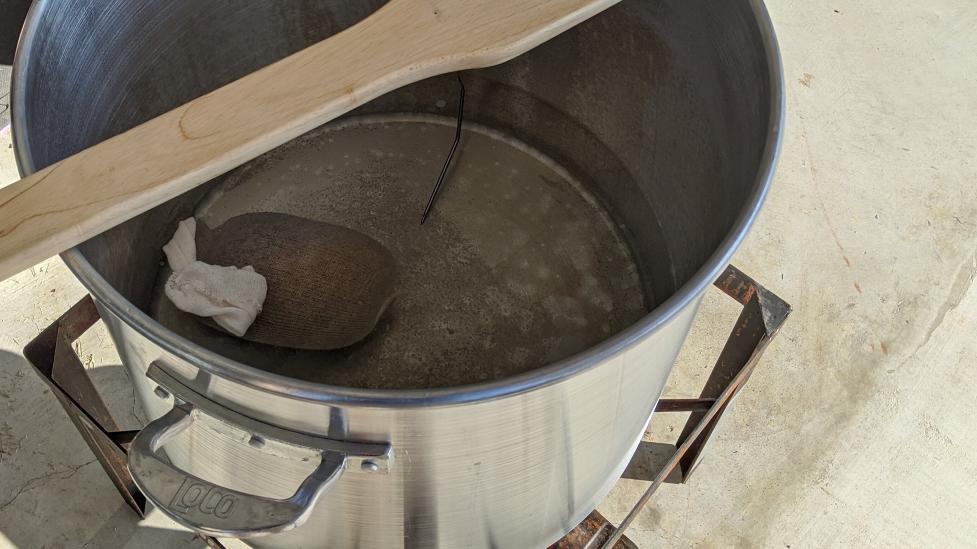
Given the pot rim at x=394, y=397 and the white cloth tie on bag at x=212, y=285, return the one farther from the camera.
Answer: white cloth tie on bag
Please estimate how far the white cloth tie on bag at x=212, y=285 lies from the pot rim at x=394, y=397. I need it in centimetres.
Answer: 32.2
